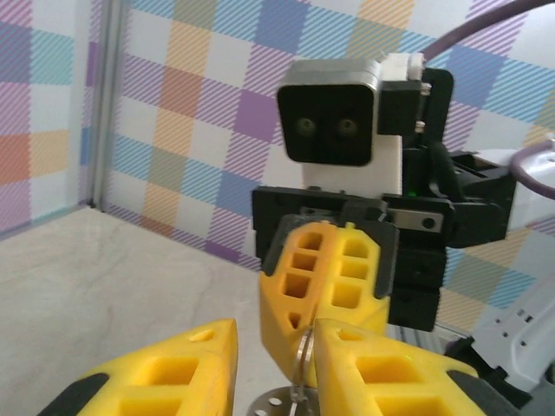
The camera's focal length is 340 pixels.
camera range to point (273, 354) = 5.0 in
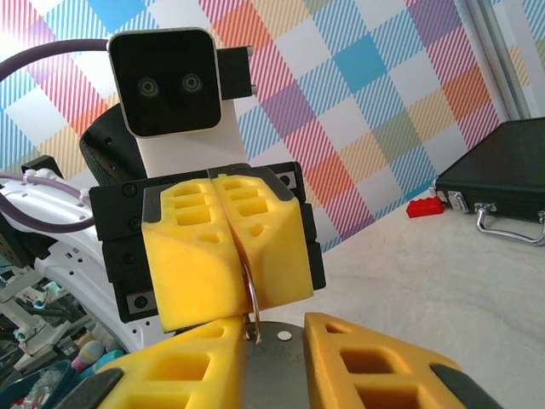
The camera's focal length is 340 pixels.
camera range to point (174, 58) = 5.3 in
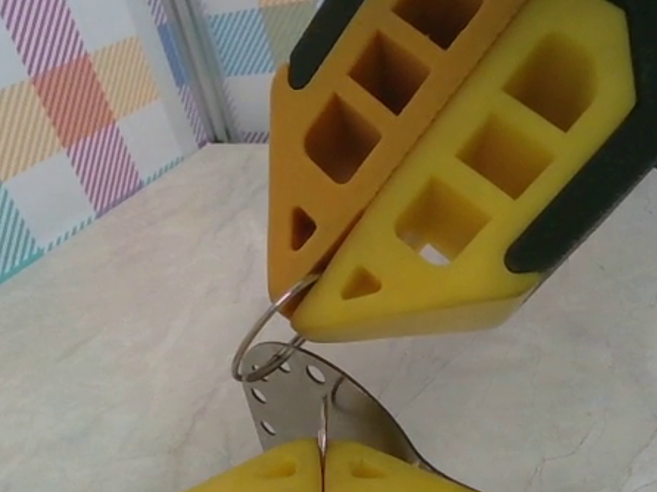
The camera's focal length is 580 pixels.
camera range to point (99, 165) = 28.9 in
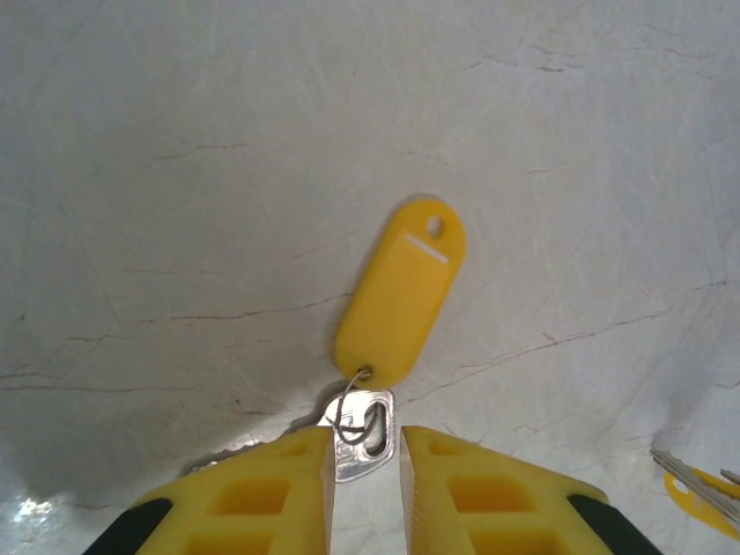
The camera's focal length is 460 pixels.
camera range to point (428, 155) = 4.3 in
